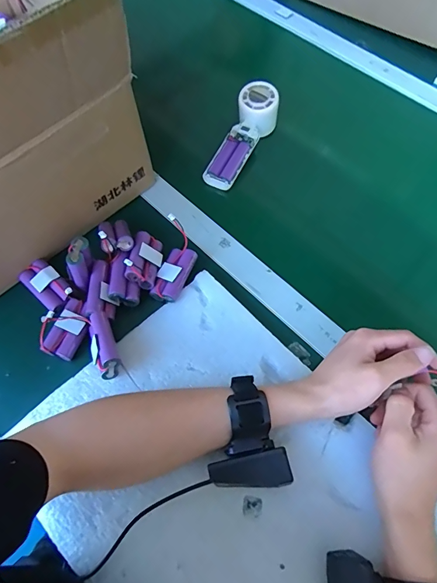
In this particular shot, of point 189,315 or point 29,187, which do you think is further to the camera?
point 189,315

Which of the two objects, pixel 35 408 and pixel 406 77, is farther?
pixel 406 77

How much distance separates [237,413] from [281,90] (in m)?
0.819

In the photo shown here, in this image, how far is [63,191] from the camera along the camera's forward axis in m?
0.416

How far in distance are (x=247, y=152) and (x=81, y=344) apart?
0.340 metres

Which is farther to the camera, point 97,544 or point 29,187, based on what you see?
point 29,187

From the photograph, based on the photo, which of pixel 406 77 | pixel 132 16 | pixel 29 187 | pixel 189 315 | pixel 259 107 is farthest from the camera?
pixel 132 16

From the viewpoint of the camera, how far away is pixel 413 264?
0.612 metres

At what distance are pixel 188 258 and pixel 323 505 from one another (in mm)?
290

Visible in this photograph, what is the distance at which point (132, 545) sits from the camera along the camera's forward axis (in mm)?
334

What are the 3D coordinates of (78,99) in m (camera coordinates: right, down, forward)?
(-0.128, -0.176, 0.356)

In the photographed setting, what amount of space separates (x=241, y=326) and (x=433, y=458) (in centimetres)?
21.0

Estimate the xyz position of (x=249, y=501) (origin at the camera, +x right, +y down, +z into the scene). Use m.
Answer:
(0.029, 0.194, 0.361)

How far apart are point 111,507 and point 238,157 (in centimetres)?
44.5

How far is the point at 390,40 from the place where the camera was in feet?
2.326

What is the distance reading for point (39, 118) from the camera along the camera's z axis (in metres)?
0.335

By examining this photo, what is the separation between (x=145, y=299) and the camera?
1.492 feet

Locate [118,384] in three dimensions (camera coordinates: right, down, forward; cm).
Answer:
(-10.4, 9.7, 40.4)

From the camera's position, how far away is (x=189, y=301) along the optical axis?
1.463 ft

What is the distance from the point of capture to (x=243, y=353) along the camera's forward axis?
0.417m

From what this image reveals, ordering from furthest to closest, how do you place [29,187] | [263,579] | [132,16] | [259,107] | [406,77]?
1. [132,16]
2. [406,77]
3. [259,107]
4. [29,187]
5. [263,579]

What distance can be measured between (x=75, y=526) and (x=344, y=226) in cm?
53.9

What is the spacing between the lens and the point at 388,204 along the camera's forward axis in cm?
62.9
